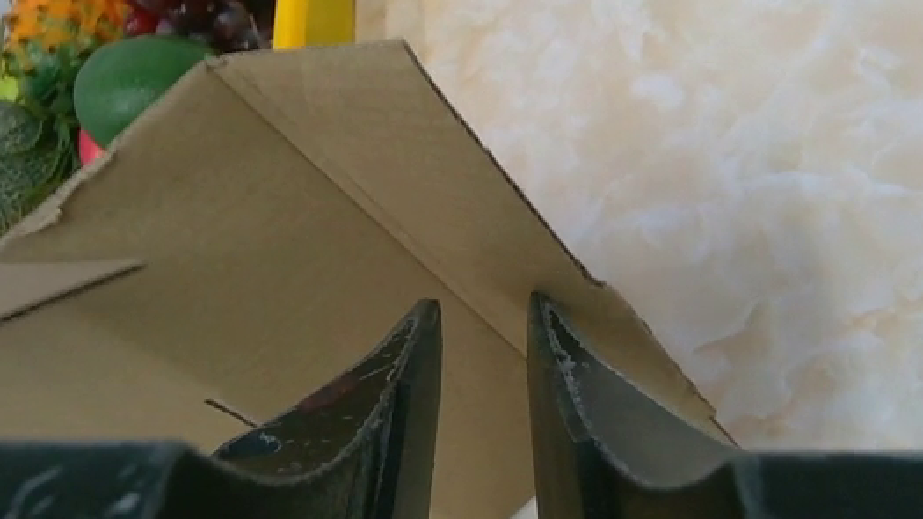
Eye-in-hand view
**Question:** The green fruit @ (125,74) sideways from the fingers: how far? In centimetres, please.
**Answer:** Left 17 centimetres

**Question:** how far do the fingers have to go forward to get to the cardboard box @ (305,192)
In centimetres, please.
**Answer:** 2 centimetres

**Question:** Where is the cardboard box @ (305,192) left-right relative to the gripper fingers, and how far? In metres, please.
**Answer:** Left 0.04 metres

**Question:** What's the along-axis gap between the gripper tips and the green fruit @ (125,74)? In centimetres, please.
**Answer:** 17 centimetres

